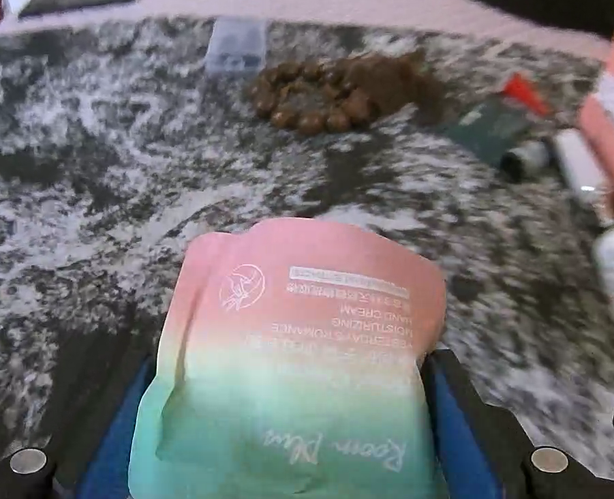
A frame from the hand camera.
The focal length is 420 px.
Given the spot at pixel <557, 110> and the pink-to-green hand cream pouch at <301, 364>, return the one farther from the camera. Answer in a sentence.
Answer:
For the spot at pixel <557, 110> versus the pink-to-green hand cream pouch at <301, 364>, the deeper object is the spot at pixel <557, 110>.
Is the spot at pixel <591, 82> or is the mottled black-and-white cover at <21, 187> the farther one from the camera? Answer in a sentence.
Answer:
Of the spot at pixel <591, 82> and the mottled black-and-white cover at <21, 187>, the camera is farther from the spot at pixel <591, 82>.
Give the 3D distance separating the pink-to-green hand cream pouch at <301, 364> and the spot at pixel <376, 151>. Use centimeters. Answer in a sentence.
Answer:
A string stretched from the pink-to-green hand cream pouch at <301, 364> to the spot at pixel <376, 151> would measure 25.5 cm.
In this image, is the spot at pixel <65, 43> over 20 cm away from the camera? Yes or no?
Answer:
yes
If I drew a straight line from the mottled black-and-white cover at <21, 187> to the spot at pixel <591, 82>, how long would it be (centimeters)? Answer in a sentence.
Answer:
From the mottled black-and-white cover at <21, 187> to the spot at pixel <591, 82> it is 56.8 cm.
